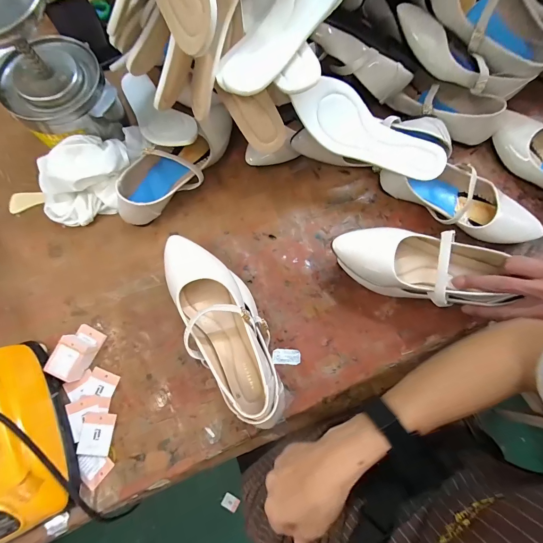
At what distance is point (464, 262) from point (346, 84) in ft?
0.944

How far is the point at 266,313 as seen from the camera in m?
0.438

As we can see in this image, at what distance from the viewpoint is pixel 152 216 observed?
0.447 m

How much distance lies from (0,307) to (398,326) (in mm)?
576

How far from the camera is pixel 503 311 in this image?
1.214ft

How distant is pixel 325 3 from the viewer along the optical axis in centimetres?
32.1

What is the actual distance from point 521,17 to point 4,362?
0.824 m

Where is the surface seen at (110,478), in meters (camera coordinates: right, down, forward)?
(-0.205, 0.263, 0.381)

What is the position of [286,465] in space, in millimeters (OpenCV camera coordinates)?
(16, 201, 311)

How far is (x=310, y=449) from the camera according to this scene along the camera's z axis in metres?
0.307

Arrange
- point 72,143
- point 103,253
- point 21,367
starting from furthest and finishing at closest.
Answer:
point 103,253, point 72,143, point 21,367

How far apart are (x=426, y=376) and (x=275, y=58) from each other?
0.375m

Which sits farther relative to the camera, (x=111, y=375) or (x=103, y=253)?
(x=103, y=253)

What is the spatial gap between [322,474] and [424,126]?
0.499 metres

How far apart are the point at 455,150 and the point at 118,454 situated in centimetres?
69.5

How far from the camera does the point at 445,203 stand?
0.476 meters

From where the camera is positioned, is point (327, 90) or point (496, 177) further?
point (496, 177)

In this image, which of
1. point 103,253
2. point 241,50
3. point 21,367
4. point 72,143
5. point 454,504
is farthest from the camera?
point 103,253

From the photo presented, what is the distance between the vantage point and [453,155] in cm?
51.9

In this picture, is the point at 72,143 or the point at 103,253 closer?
the point at 72,143

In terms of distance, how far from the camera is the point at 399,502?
0.307m

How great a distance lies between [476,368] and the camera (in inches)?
11.11

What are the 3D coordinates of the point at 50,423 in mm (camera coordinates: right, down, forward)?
(-274, 188, 371)
